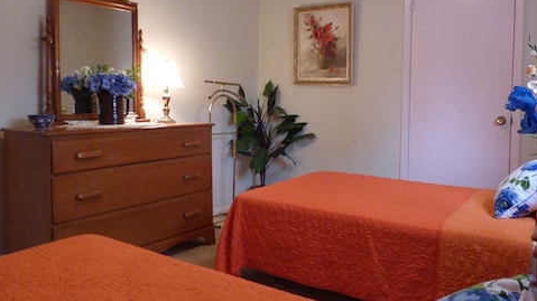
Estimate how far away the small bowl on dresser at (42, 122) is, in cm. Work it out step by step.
Endpoints: (28, 120), (54, 119)
Real size ≈ 15.0 cm
Apparent size = √((54 - 28)² + (120 - 119)²) = 26 px
Focal length ≈ 420 px
Distance = focal length × real size / apparent size = 420 × 15.0 / 26 = 242.3 cm
